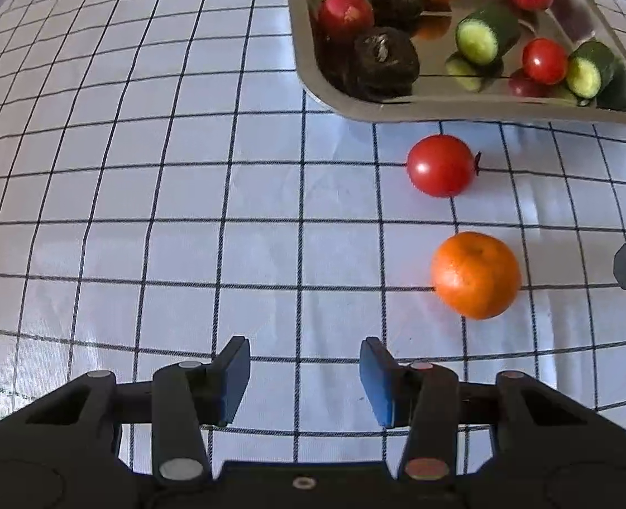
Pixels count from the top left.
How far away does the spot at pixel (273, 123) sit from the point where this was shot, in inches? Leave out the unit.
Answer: 9.4
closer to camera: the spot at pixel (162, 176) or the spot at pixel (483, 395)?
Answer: spot at pixel (483, 395)
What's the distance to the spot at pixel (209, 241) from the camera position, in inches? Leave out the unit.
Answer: 8.4
